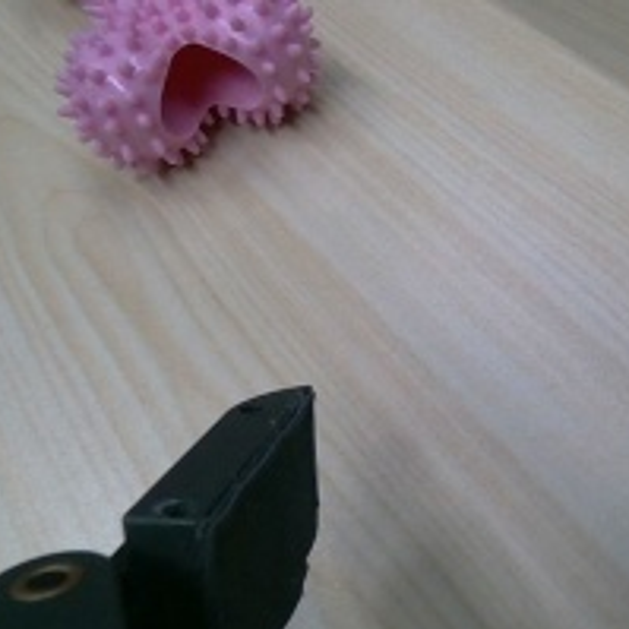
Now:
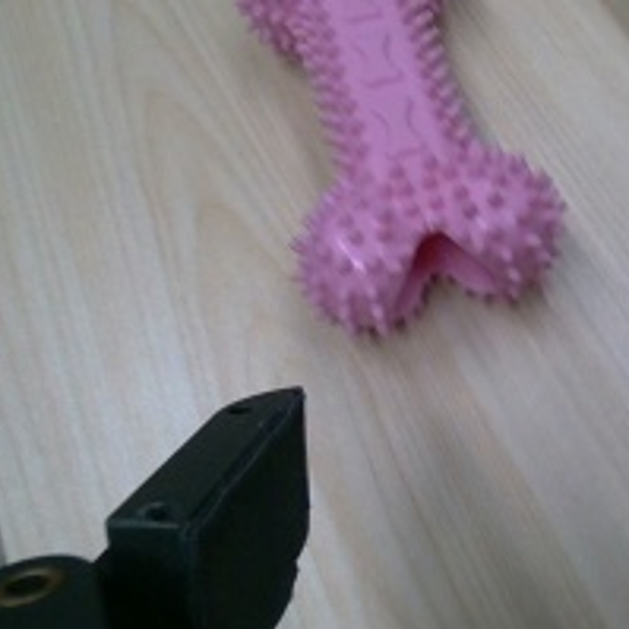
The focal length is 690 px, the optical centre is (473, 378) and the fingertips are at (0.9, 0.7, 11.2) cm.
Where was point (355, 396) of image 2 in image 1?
[152, 231]
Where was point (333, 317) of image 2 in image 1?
[107, 144]
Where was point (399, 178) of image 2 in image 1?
[145, 7]
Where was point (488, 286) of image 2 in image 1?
[261, 98]
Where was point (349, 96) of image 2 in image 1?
out of view
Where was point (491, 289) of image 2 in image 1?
[265, 101]
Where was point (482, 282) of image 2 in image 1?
[255, 99]
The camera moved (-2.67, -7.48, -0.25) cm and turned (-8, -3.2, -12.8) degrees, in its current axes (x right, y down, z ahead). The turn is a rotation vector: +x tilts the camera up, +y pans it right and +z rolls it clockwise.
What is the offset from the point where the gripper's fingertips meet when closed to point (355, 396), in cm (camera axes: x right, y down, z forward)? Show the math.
Same point in image 1: (152, 231)
Lens distortion: small
With the camera's turn undone = (152, 231) rotated by (8, 3.2, 12.8) degrees = (236, 66)
Parallax in y = 66 − 396 = -330 px
Pixels from centre = 66 − 378 = -312 px
Depth = (focal length × move down − pixels from centre × move ahead) ÷ parallax = (690 × (-7.48) − (-312) × (-0.25)) ÷ (-330) = (-5161.2 − 78) ÷ (-330) = -5239.2 ÷ (-330) = 15.9 cm
Right of the camera = (x − centre x) × depth ÷ focal length = (355 − 473) × 15.9 ÷ 690 = -2.7 cm
Down from the camera = (y − centre y) × depth ÷ focal length = (396 − 378) × 15.9 ÷ 690 = 0.4 cm
Offset = (right, down, depth) − fingertips = (-2.7, 0.4, 15.9) − (0.9, 0.7, 11.2) = (-3.6, -0.3, 4.7) cm
Between the fingers? no
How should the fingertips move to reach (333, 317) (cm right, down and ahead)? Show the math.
Same point in image 1: (107, 144)
Lens distortion: small
With the camera's turn undone = (107, 144) rotated by (8, 3.2, 12.8) degrees = (206, -37)
Parallax in y = -37 − 317 = -354 px
Pixels from centre = -37 − 378 = -415 px
Depth = (focal length × move down − pixels from centre × move ahead) ÷ parallax = (690 × (-7.48) − (-415) × (-0.25)) ÷ (-354) = (-5161.2 − 103.75) ÷ (-354) = -5264.95 ÷ (-354) = 14.9 cm
Right of the camera = (x − centre x) × depth ÷ focal length = (333 − 473) × 14.9 ÷ 690 = -3.0 cm
Down from the camera = (y − centre y) × depth ÷ focal length = (317 − 378) × 14.9 ÷ 690 = -1.3 cm
Offset = (right, down, depth) − fingertips = (-3.0, -1.3, 14.9) − (0.9, 0.7, 11.2) = (-3.9, -2.0, 3.7) cm
Between the fingers? no
